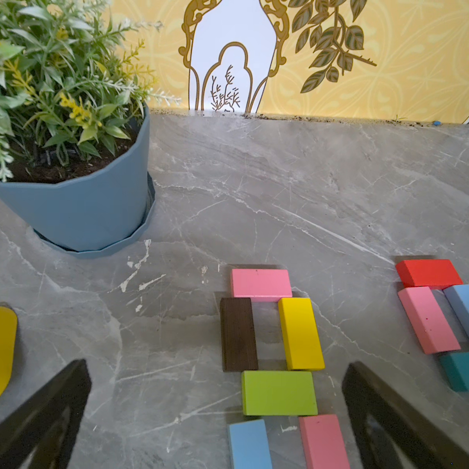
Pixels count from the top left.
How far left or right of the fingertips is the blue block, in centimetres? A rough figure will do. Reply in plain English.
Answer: 3 centimeters to the right to line up with the blue block.
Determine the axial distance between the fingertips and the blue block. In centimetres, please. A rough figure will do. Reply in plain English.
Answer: Around 4 centimeters forward.
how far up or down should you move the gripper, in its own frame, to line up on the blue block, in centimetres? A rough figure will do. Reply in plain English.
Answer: It's 14 centimeters down.
